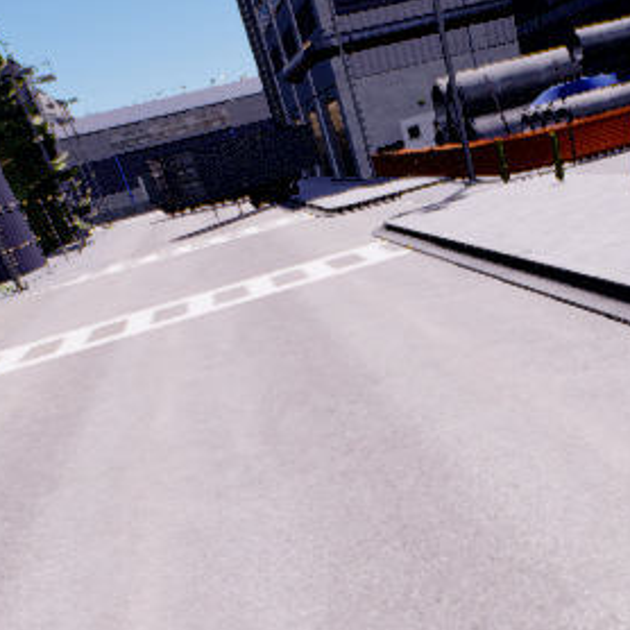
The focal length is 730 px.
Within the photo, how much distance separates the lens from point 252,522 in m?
6.10

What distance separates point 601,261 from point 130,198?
81.9m

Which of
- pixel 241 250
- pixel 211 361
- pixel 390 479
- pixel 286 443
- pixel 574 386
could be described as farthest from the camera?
pixel 241 250

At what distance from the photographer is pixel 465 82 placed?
31.2 meters

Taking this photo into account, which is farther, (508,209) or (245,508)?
(508,209)

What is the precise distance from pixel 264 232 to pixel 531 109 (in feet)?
37.6

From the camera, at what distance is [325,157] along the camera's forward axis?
56.4 metres

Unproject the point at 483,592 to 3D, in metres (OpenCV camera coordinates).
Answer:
(1.03, 1.70, 4.15)

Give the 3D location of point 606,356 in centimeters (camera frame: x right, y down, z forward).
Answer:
(307, 42, 728)

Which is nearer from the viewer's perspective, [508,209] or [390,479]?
[390,479]

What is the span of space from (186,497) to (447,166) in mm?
25129

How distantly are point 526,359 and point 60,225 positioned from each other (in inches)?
1863

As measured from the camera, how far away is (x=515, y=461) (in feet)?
18.6

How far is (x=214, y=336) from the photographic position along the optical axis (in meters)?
13.9

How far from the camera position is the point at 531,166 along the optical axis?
24475mm

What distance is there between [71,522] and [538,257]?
773cm

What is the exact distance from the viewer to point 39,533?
7300 millimetres

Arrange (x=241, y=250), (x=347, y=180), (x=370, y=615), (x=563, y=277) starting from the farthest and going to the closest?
(x=347, y=180), (x=241, y=250), (x=563, y=277), (x=370, y=615)

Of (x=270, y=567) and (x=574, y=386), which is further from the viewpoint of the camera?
(x=574, y=386)

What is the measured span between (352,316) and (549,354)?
196 inches

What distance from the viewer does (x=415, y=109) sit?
142 feet

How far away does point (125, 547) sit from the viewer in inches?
252

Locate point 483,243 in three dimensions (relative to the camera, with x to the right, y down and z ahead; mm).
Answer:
(3250, -1313, 13828)
